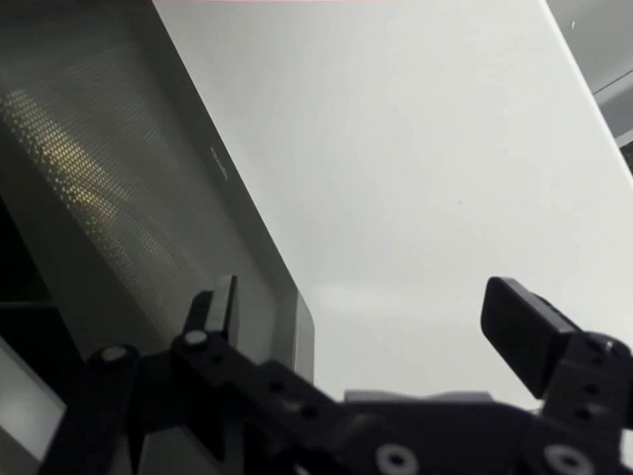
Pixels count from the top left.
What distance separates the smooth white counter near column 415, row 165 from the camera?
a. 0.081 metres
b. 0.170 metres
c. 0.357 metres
c
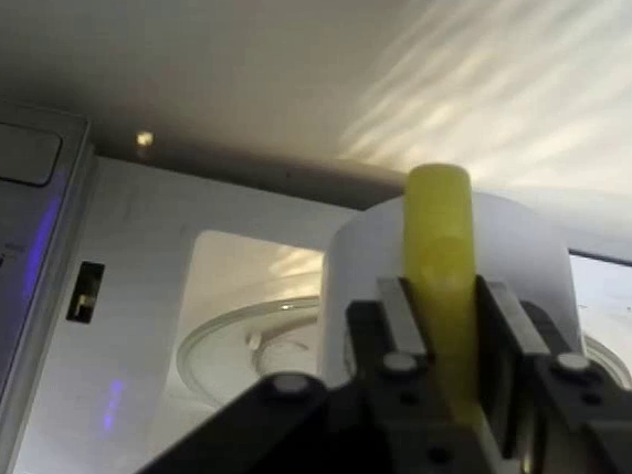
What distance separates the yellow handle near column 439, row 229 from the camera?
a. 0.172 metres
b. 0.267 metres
a
